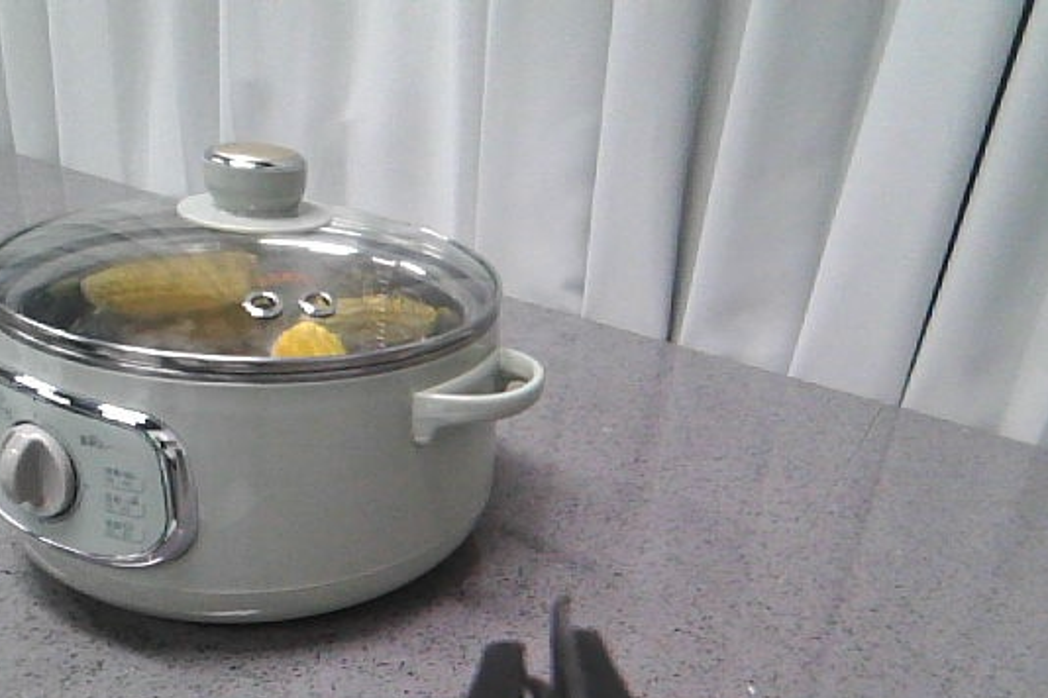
Relative to the grey knob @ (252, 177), is steering to the right a move away from or toward it? -> Away from.
Someone sharing the camera's viewpoint is told to glance toward the grey knob. With 12 o'clock straight ahead, should they glance nearer 3 o'clock or 9 o'clock? -> 9 o'clock.
